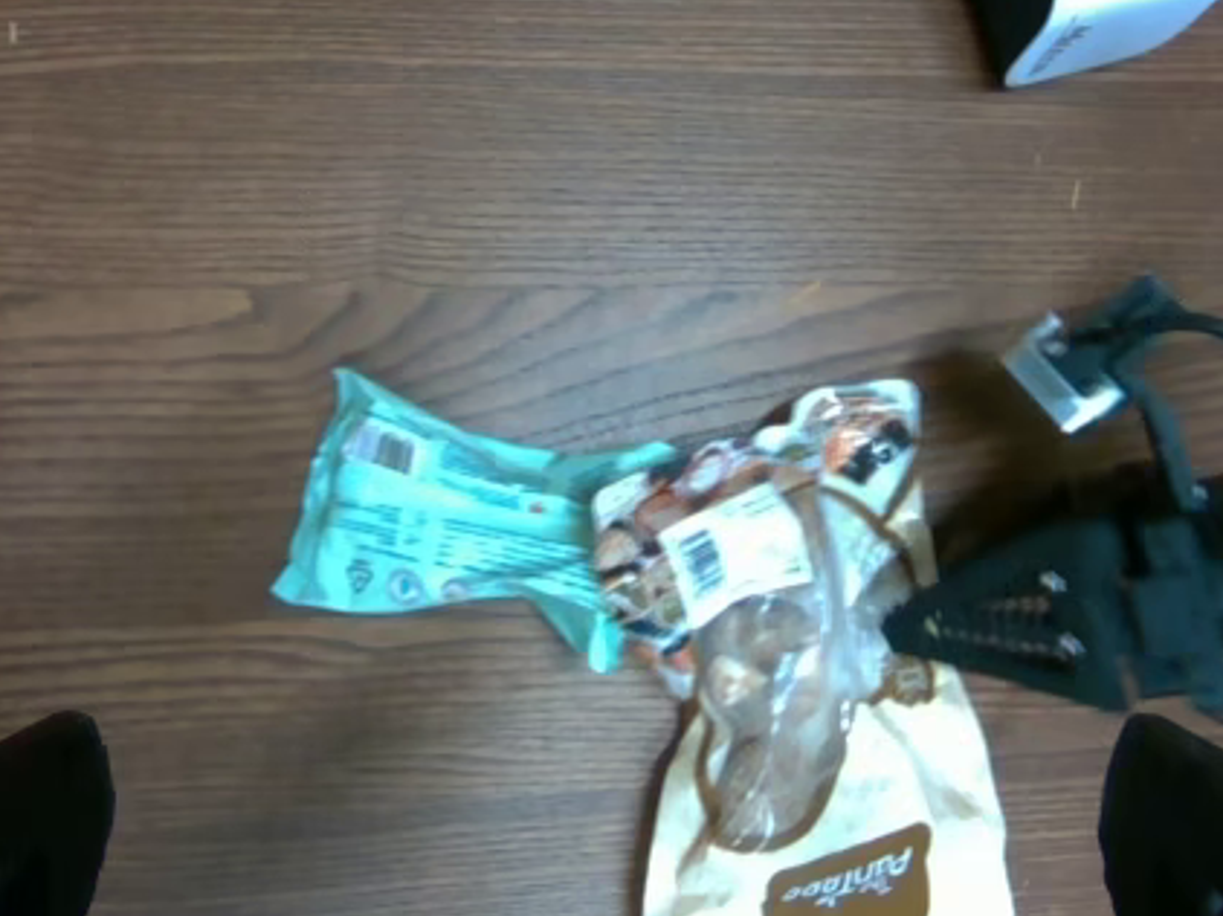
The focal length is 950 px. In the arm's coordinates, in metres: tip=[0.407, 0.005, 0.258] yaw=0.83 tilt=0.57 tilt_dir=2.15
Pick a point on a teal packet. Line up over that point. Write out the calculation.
Teal packet: at (444, 517)
Going straight down, the gripper lands at: (478, 594)
Offset right in the picture ≈ -0.013 m
Offset up in the picture ≈ 0.027 m
Picture right, in the arm's axes = (cos(yaw), sin(yaw)) = (cos(0.83), sin(0.83)) = (0.675, 0.738)
Picture up, in the arm's axes = (-sin(yaw), cos(yaw)) = (-0.738, 0.675)
Move = offset right · picture right + offset up · picture up = -0.013 · (0.675, 0.738) + 0.027 · (-0.738, 0.675) = (-0.029, 0.009) m
Goal = tip + move = (0.407, 0.005) + (-0.029, 0.009) = (0.378, 0.014) m
Length of the move = √((-0.029)² + 0.009²) = 0.030 m
Already lined up (within 0.02 m)? 0.030 ≥ 0.02, so no
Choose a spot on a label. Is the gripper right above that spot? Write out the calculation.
Label: at (734, 546)
Going straight down, the gripper lands at: (478, 594)
Offset right in the picture ≈ 0.094 m
Offset up in the picture ≈ 0.018 m
Picture right, in the arm's axes = (cos(yaw), sin(yaw)) = (cos(0.83), sin(0.83)) = (0.675, 0.738)
Picture up, in the arm's axes = (-sin(yaw), cos(yaw)) = (-0.738, 0.675)
Move = offset right · picture right + offset up · picture up = 0.094 · (0.675, 0.738) + 0.018 · (-0.738, 0.675) = (0.050, 0.082) m
Goal = tip + move = (0.407, 0.005) + (0.050, 0.082) = (0.457, 0.087) m
Length of the move = √(0.050² + 0.082²) = 0.096 m
Lined up (within 0.02 m)? 0.096 ≥ 0.02, so no
